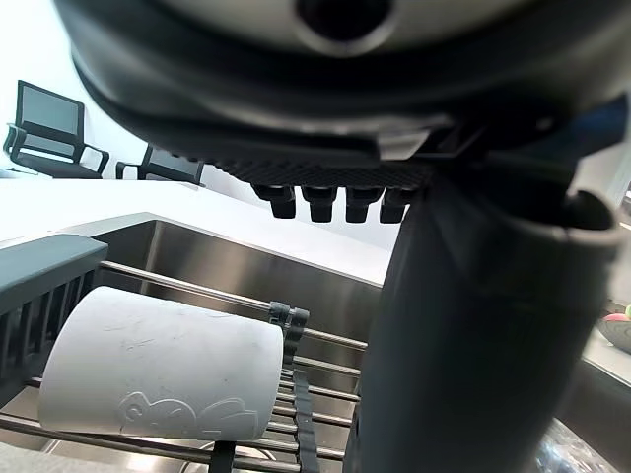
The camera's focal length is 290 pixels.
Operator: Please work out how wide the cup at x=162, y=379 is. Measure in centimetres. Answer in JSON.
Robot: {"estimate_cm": 6.8}
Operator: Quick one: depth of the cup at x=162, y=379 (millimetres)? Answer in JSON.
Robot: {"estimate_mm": 141}
